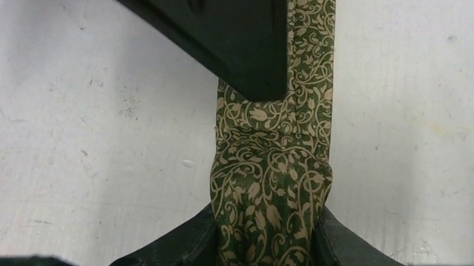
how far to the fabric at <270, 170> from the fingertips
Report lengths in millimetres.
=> Something like 35 mm.
